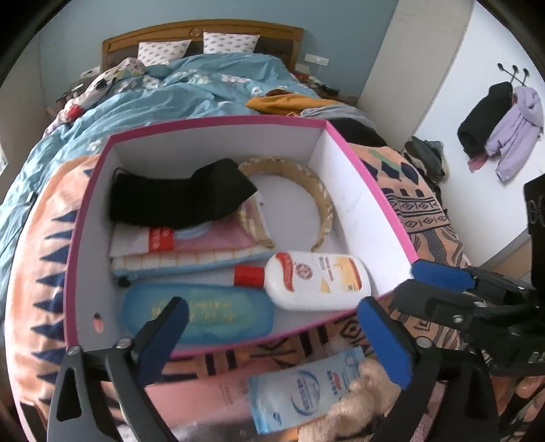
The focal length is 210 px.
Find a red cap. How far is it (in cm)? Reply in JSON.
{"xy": [249, 276], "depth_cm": 20.7}
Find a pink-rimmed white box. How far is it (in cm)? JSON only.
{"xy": [354, 190], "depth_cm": 23.9}
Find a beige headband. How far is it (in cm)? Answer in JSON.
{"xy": [320, 197], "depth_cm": 29.9}
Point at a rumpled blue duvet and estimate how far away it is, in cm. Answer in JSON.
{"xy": [184, 91], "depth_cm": 67.1}
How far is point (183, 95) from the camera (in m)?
0.656
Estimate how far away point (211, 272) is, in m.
0.222
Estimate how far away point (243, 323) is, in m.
0.181
